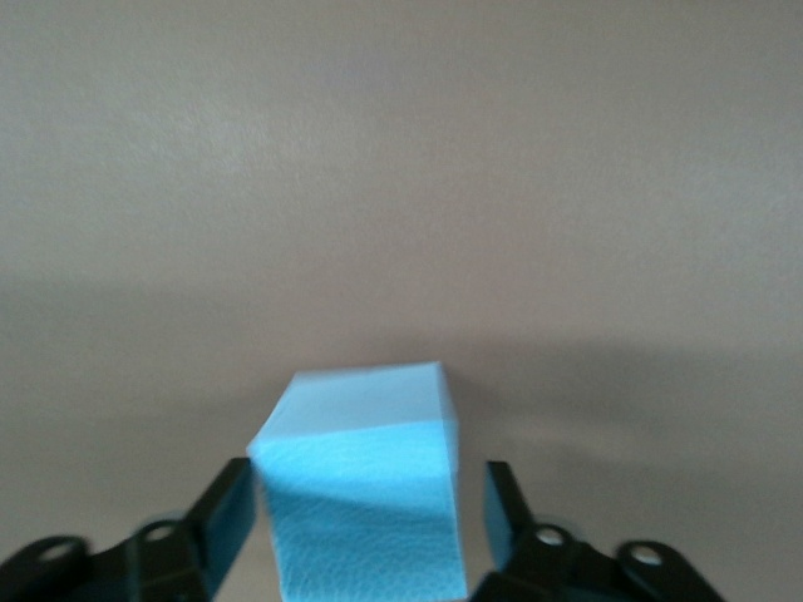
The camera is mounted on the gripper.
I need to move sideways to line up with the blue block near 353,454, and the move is 0.4 cm to the left.
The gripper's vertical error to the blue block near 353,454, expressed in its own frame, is 2.1 cm up.
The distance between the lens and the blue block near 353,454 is 13.4 cm.
